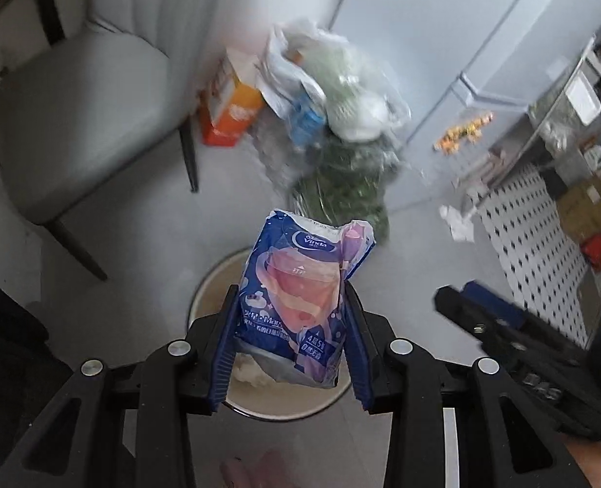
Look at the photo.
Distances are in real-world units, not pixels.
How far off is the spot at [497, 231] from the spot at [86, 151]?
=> roughly 160.7 cm
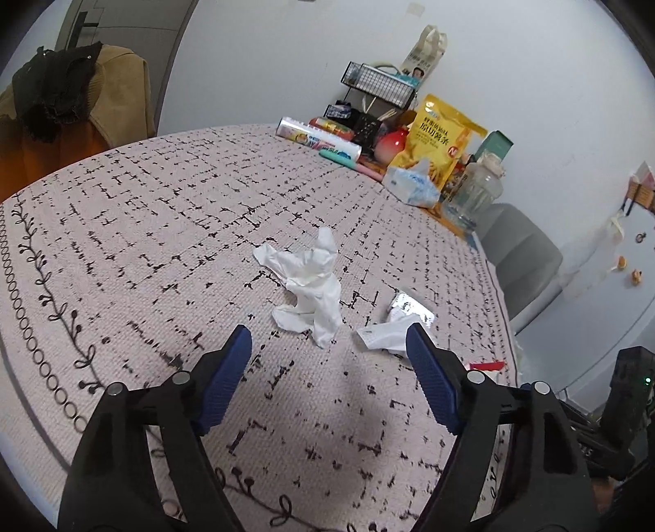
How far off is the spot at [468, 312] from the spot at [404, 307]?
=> roughly 16.4 cm
